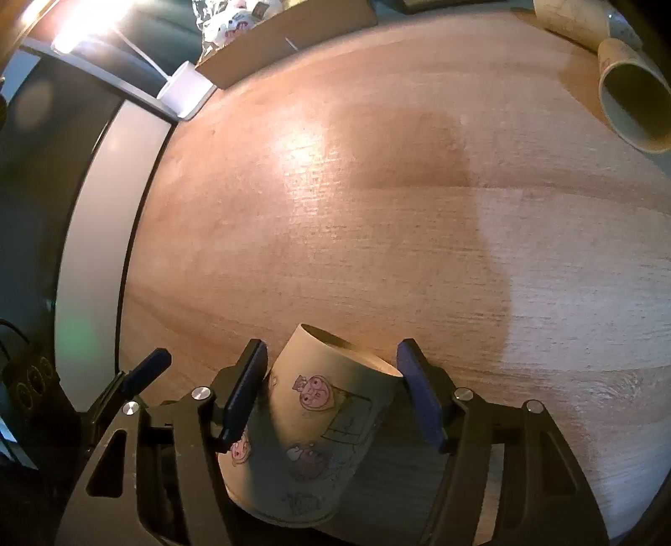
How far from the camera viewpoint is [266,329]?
0.183 metres

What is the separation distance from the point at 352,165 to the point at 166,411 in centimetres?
18.0

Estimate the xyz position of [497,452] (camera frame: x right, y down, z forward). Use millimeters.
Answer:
(94, 100, 97)

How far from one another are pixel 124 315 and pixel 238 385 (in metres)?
0.406

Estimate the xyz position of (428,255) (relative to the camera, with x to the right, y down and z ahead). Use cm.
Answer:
(5.5, -1.0, 14.0)

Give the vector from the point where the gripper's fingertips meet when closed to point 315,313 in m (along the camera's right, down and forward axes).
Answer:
(-0.012, -0.011, 0.037)

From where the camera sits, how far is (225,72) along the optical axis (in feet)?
0.851

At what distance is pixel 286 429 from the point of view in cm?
8.6

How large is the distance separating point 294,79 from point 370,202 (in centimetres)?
20.0

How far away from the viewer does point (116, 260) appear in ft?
1.071

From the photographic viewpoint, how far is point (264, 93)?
9.84 inches

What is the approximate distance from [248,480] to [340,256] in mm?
138

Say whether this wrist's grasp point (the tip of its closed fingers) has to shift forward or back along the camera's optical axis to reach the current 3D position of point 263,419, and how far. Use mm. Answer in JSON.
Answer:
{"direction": "back", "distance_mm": 38}

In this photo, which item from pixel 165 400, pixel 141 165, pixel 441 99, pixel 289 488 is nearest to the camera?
pixel 289 488

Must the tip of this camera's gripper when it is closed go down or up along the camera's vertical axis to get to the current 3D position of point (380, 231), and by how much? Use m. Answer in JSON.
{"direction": "up", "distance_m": 0.063}

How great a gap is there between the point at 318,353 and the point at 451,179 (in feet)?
0.415

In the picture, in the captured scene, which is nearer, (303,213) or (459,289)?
(459,289)

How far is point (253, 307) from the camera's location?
192mm

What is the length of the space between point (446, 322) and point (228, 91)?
0.415 metres

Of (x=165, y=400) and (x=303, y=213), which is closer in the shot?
(x=303, y=213)

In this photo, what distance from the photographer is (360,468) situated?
13.2 centimetres

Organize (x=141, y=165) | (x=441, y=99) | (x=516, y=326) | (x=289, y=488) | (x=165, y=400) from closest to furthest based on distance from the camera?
(x=289, y=488) → (x=516, y=326) → (x=441, y=99) → (x=165, y=400) → (x=141, y=165)

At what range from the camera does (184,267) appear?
9.82 inches

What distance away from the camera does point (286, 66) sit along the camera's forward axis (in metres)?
0.247

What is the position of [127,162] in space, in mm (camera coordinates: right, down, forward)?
(-359, -197, 315)

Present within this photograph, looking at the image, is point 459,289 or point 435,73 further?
point 435,73

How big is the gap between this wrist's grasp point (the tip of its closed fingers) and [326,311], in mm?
37
